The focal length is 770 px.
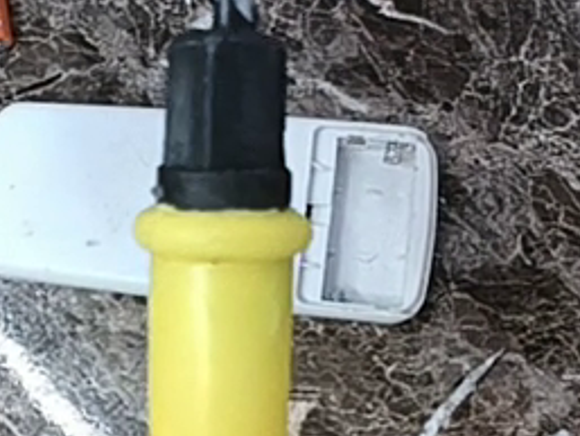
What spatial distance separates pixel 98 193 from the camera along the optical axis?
0.214 m

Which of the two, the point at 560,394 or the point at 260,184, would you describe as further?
the point at 560,394

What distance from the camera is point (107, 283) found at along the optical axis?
21.1cm

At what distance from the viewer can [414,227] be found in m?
0.209

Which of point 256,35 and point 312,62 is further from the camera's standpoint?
point 312,62

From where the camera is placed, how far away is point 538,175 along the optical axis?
22.0cm

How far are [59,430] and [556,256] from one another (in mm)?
157

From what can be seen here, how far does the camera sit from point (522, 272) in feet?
0.710

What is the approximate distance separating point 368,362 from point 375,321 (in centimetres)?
1.7

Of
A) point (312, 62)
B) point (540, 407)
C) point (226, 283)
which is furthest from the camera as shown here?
point (312, 62)

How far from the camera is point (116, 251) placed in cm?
21.1

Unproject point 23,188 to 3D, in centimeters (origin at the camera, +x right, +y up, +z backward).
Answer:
(-7.8, 0.9, -21.6)

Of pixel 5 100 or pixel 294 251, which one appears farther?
pixel 5 100

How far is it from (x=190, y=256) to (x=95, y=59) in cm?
18.0

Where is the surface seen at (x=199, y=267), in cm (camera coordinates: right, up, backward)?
(-0.9, -0.5, -7.6)

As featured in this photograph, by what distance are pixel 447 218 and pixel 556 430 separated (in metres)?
0.069

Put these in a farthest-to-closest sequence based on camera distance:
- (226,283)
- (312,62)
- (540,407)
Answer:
(312,62) > (540,407) > (226,283)

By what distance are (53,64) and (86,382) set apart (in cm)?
10.3

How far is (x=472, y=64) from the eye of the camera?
0.744ft

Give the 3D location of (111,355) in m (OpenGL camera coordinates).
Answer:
(-0.053, -0.041, -0.225)

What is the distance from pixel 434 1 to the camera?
23.1cm

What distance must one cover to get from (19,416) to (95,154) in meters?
0.085

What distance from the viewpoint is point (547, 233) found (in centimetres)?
21.7
